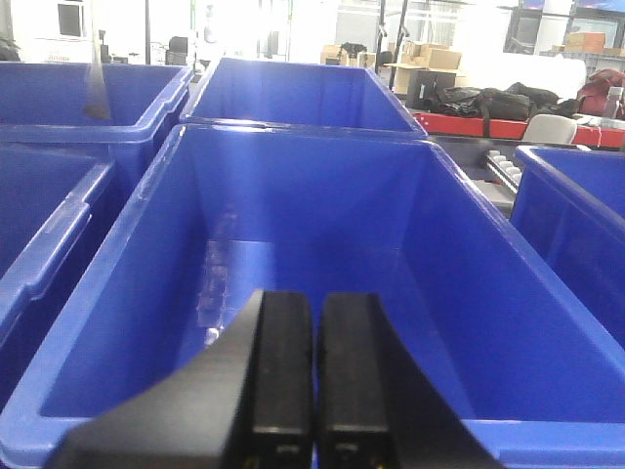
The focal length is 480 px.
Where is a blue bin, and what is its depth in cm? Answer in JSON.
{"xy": [241, 92], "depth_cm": 106.5}
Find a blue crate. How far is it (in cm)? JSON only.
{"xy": [569, 207], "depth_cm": 55.2}
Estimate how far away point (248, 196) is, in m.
0.67
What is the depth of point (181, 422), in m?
0.07
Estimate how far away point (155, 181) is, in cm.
47.4
